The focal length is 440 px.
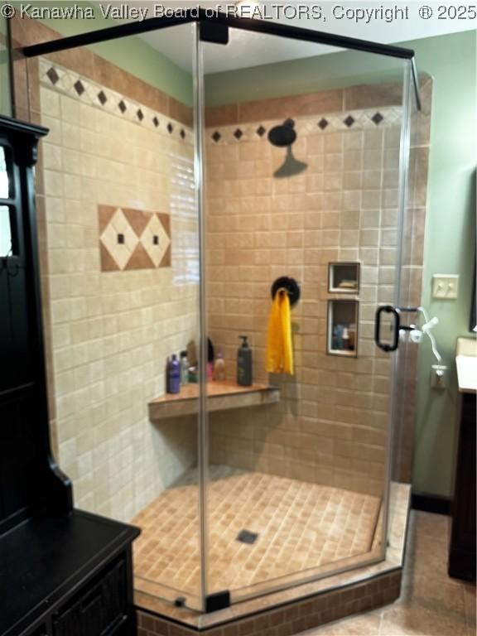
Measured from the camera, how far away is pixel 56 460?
175 cm

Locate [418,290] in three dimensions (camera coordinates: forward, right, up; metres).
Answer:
(2.26, 0.92, 0.14)

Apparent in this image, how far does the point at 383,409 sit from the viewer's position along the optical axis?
2.35m

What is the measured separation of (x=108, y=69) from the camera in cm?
190

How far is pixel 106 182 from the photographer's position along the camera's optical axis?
1.98 meters

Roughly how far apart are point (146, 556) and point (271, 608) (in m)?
0.61

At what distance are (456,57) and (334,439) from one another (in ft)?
6.64

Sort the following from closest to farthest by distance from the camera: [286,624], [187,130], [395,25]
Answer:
[286,624]
[395,25]
[187,130]

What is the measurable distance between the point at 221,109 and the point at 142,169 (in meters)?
0.61

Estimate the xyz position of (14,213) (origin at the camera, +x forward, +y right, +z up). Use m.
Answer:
(1.43, -0.72, 0.34)

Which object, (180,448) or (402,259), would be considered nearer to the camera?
(402,259)

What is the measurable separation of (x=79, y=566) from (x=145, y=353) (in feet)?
3.80

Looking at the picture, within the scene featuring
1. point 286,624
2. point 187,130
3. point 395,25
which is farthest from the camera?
point 187,130

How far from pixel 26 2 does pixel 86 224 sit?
0.77 metres

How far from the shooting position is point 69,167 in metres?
1.78

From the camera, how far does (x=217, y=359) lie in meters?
2.62

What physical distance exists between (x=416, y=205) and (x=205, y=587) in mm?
1953

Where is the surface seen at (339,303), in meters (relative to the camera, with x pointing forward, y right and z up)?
(2.43, 0.56, 0.08)

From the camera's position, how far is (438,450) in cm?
236

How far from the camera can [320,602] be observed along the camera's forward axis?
5.57ft

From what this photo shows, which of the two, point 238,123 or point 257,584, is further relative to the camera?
point 238,123

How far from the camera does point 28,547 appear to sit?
1.33 m
